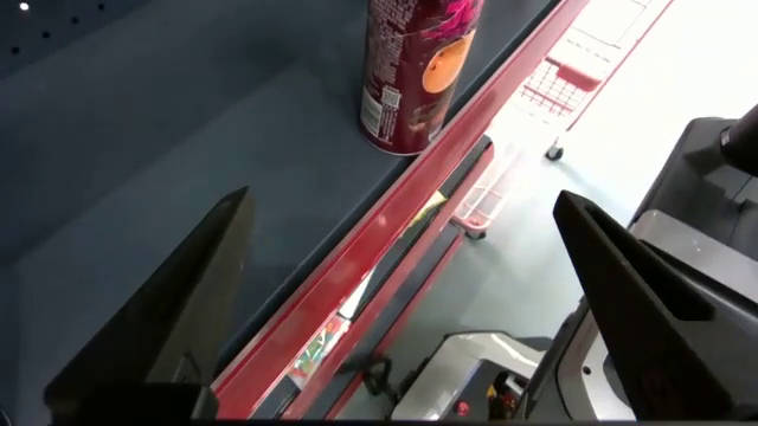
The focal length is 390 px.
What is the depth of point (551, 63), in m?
0.716
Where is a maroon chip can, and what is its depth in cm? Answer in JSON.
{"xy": [419, 31], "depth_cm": 21.9}
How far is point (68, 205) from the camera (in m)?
0.262
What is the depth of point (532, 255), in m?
1.368
